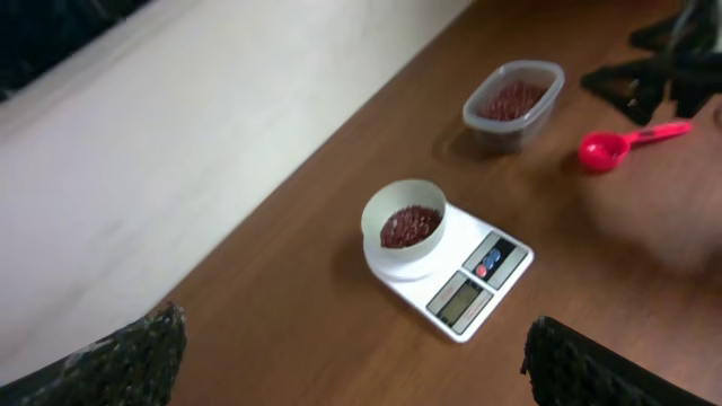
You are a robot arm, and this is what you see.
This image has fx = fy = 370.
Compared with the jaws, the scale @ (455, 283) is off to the right.
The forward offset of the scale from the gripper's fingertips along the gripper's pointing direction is 12 inches.
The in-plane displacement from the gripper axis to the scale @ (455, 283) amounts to 5 inches to the right and 9 inches down.
